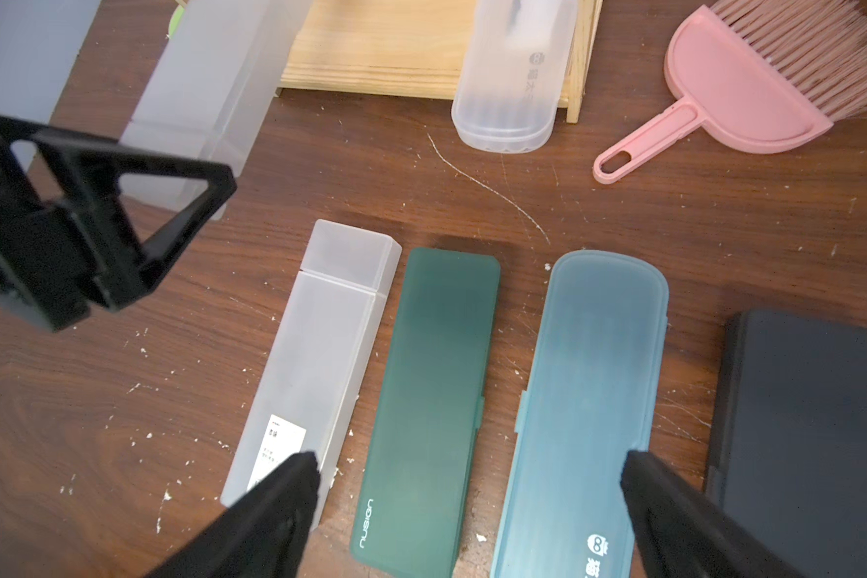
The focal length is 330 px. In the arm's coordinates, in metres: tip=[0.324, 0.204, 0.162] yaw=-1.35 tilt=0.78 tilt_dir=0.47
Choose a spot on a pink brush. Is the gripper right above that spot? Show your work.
Pink brush: at (777, 63)
Going straight down, the gripper lands at: (504, 422)
Error right in the picture ~ 0.207 m
Error up in the picture ~ 0.236 m
Picture right, in the arm's axes = (cos(yaw), sin(yaw)) = (cos(-1.35), sin(-1.35)) = (0.219, -0.976)
Picture up, in the arm's axes = (-sin(yaw), cos(yaw)) = (0.976, 0.219)
Move = error right * picture right + error up * picture up = 0.207 * (0.219, -0.976) + 0.236 * (0.976, 0.219) = (0.276, -0.150) m
New position = tip + move = (0.324, 0.204) + (0.276, -0.150) = (0.600, 0.054) m
Distance to move = sqrt(0.276**2 + (-0.150)**2) = 0.314 m
Lined up (within 0.02 m)? 0.314 >= 0.02, so no
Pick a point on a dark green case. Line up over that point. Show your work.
Dark green case: at (407, 523)
Going straight down, the gripper lands at: (504, 422)
Error right in the picture ~ -0.062 m
Error up in the picture ~ -0.057 m
Picture right, in the arm's axes = (cos(yaw), sin(yaw)) = (cos(-1.35), sin(-1.35)) = (0.219, -0.976)
Picture up, in the arm's axes = (-sin(yaw), cos(yaw)) = (0.976, 0.219)
Move = error right * picture right + error up * picture up = -0.062 * (0.219, -0.976) + (-0.057) * (0.976, 0.219) = (-0.069, 0.048) m
New position = tip + move = (0.324, 0.204) + (-0.069, 0.048) = (0.255, 0.252) m
Distance to move = sqrt((-0.069)**2 + 0.048**2) = 0.084 m
Lined up before the move (within 0.02 m)? 0.084 >= 0.02, so no
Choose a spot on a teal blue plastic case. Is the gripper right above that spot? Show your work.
Teal blue plastic case: at (587, 400)
Going straight down, the gripper lands at: (504, 422)
Error right in the picture ~ 0.055 m
Error up in the picture ~ 0.015 m
Picture right, in the arm's axes = (cos(yaw), sin(yaw)) = (cos(-1.35), sin(-1.35)) = (0.219, -0.976)
Picture up, in the arm's axes = (-sin(yaw), cos(yaw)) = (0.976, 0.219)
Move = error right * picture right + error up * picture up = 0.055 * (0.219, -0.976) + 0.015 * (0.976, 0.219) = (0.027, -0.050) m
New position = tip + move = (0.324, 0.204) + (0.027, -0.050) = (0.351, 0.154) m
Distance to move = sqrt(0.027**2 + (-0.050)**2) = 0.057 m
Lined up (within 0.02 m)? 0.057 >= 0.02, so no
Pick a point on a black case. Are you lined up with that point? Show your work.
Black case: at (807, 386)
Going straight down, the gripper lands at: (504, 422)
Error right in the picture ~ 0.168 m
Error up in the picture ~ 0.024 m
Picture right, in the arm's axes = (cos(yaw), sin(yaw)) = (cos(-1.35), sin(-1.35)) = (0.219, -0.976)
Picture up, in the arm's axes = (-sin(yaw), cos(yaw)) = (0.976, 0.219)
Move = error right * picture right + error up * picture up = 0.168 * (0.219, -0.976) + 0.024 * (0.976, 0.219) = (0.060, -0.159) m
New position = tip + move = (0.324, 0.204) + (0.060, -0.159) = (0.384, 0.045) m
Distance to move = sqrt(0.060**2 + (-0.159)**2) = 0.170 m
Lined up (within 0.02 m)? 0.170 >= 0.02, so no
